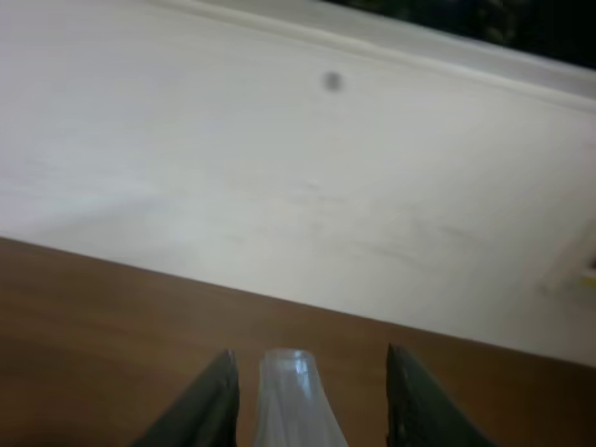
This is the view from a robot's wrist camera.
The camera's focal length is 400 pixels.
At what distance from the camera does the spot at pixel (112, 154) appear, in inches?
It's roughly 19.2 in from the lens.
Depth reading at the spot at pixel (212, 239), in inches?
I'd estimate 21.7 in.
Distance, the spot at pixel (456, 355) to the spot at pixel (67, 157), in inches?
Around 23.4 in.
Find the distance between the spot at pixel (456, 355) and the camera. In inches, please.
23.3 in, roughly.
